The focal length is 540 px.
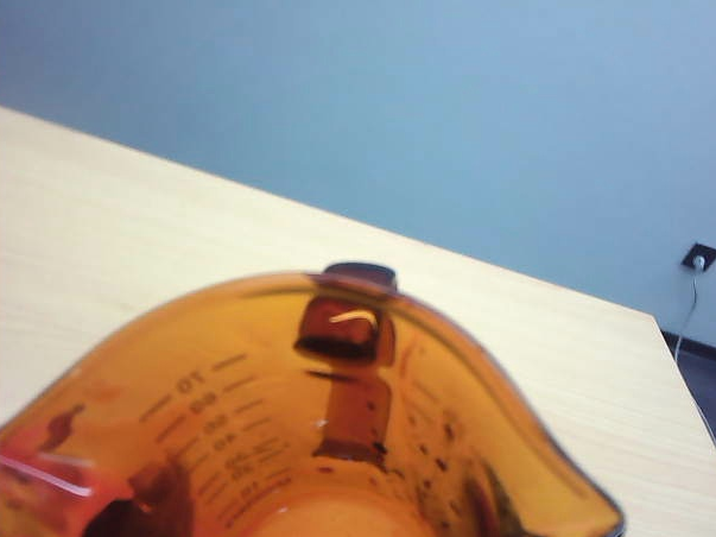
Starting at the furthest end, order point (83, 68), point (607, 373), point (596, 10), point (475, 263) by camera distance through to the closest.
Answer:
point (83, 68), point (596, 10), point (475, 263), point (607, 373)

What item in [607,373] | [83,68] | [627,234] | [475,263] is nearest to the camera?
[607,373]

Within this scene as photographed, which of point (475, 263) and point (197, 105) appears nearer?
point (475, 263)

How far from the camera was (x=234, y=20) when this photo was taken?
1.41 meters

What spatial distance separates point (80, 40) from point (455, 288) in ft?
4.66

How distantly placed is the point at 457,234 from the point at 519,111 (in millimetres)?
445

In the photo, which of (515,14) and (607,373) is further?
(515,14)

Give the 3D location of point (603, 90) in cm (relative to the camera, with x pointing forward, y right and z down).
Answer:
(147.3, 67.8, -49.0)

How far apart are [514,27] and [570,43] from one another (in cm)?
15.7

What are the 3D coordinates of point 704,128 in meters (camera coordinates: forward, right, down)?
(1.516, 0.989, -0.398)

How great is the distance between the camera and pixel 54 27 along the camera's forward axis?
1437 mm

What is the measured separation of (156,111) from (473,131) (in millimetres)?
919

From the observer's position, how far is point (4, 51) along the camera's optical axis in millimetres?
1485

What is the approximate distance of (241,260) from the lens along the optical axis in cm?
43.0

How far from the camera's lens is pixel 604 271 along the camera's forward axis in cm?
183.0

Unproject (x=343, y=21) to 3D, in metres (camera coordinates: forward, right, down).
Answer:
(1.397, -0.037, -0.637)

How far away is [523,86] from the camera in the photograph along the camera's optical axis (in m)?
1.48

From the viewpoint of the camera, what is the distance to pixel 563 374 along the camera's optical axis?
427mm

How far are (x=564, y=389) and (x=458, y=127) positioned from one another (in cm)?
126.1

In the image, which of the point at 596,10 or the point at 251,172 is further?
the point at 251,172

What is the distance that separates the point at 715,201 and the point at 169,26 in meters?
1.67

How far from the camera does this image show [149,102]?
1.56 m

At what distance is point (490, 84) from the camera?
1480 mm
